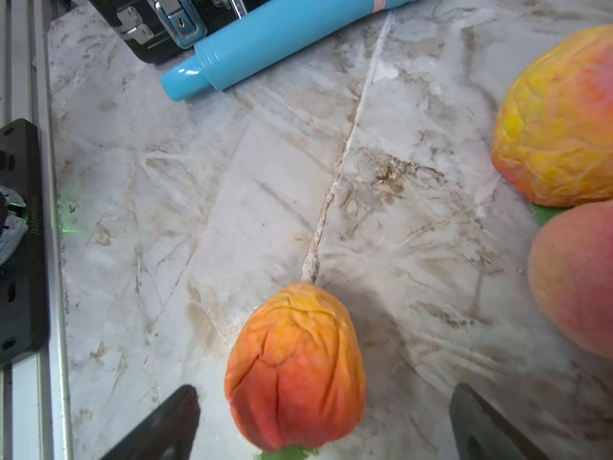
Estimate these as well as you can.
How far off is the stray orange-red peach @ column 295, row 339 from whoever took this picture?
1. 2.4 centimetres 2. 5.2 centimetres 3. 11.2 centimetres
3
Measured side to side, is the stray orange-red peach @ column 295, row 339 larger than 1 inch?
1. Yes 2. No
1
